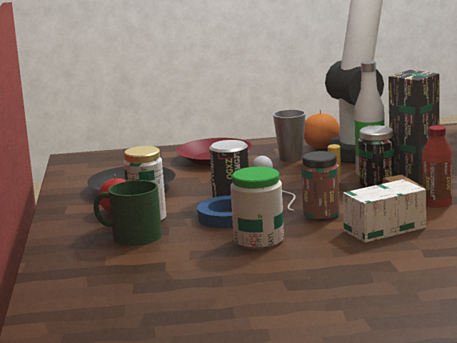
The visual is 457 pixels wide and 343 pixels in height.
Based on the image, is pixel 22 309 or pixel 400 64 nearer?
pixel 22 309

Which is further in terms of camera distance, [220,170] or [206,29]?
[206,29]

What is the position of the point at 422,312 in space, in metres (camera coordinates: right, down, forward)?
(0.283, 0.206, 1.592)

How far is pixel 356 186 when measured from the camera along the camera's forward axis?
216.1cm

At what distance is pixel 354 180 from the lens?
2.201 m

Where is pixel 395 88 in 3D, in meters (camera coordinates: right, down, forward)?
(0.326, -0.161, 2.123)

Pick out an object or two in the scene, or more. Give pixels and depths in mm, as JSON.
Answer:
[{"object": "jar", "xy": [375, 155], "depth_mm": 2112}, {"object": "mug", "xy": [132, 212], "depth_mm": 1903}]

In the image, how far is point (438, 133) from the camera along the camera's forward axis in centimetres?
198.6

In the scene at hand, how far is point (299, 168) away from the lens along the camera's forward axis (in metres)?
2.296

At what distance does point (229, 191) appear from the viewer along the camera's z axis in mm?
2094

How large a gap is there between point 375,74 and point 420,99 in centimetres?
12.2

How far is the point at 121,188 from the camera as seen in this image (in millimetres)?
1969

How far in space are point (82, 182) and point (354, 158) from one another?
1.891 feet

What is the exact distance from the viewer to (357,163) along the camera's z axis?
2.227 meters

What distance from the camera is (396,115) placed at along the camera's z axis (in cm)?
213.8

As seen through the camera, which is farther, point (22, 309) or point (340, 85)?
point (340, 85)

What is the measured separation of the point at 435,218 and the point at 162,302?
0.567 m

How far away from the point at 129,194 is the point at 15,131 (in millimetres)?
443
